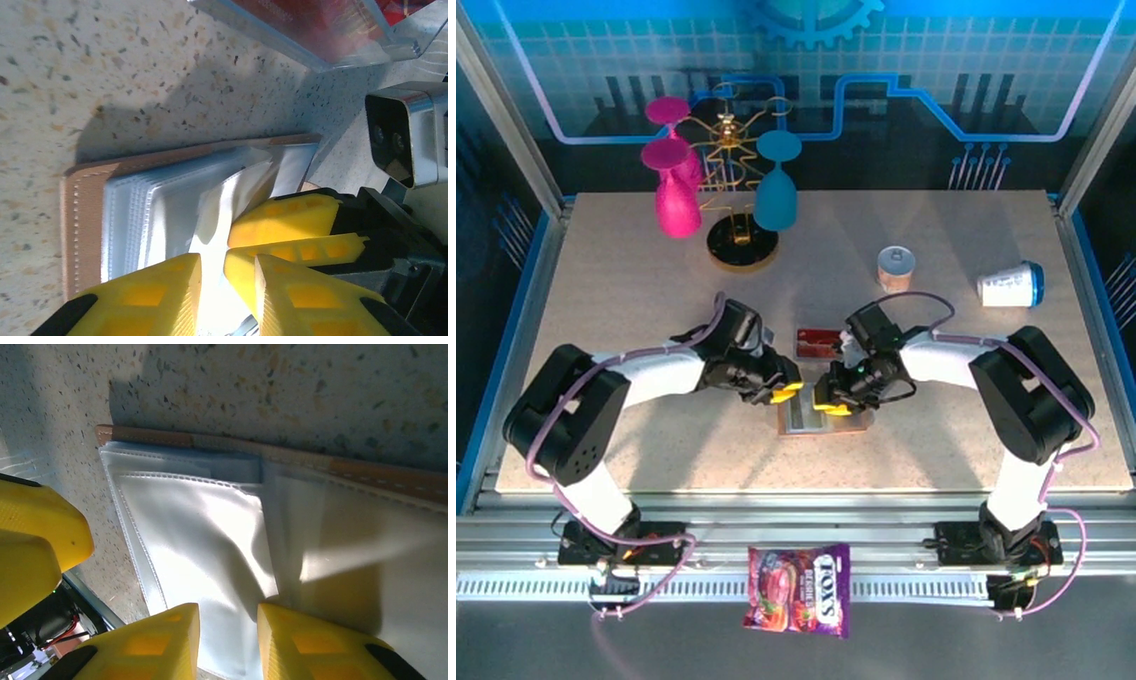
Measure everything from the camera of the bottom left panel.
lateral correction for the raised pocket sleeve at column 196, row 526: left
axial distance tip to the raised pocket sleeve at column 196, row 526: 1 cm
